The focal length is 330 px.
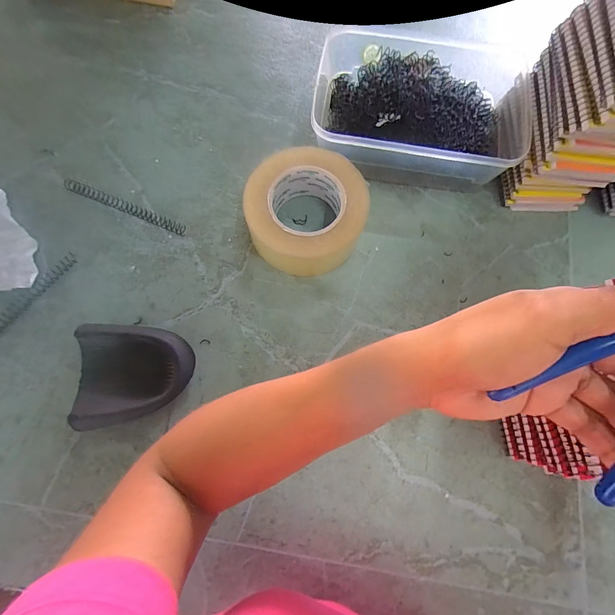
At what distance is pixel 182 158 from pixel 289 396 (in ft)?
1.164

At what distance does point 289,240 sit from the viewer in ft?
1.075

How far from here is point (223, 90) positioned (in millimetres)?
448

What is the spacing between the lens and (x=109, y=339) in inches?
12.86

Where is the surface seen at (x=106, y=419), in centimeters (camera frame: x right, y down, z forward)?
(-19.4, 10.8, 31.4)

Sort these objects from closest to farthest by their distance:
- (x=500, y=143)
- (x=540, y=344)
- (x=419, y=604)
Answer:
(x=540, y=344) → (x=419, y=604) → (x=500, y=143)

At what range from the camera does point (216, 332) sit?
35.4cm

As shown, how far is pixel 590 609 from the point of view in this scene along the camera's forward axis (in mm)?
298

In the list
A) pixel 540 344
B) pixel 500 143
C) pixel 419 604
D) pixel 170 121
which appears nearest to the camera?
pixel 540 344

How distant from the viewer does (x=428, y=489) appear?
1.045ft

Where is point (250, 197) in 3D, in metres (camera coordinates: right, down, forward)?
(-0.060, -0.115, 0.340)

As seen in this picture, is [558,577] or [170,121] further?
[170,121]

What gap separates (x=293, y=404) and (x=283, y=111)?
399 millimetres

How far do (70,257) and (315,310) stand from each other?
0.292 metres

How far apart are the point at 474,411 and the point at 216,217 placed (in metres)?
0.337

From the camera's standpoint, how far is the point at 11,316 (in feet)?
1.213

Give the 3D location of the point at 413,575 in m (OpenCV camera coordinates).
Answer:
(0.099, 0.249, 0.302)

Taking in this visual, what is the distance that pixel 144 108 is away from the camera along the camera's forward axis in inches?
17.32

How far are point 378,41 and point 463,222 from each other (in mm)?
240

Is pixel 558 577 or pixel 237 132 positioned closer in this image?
pixel 558 577

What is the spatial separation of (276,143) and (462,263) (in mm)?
277

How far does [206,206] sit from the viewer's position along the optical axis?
0.396 metres

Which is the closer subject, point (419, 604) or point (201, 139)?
point (419, 604)
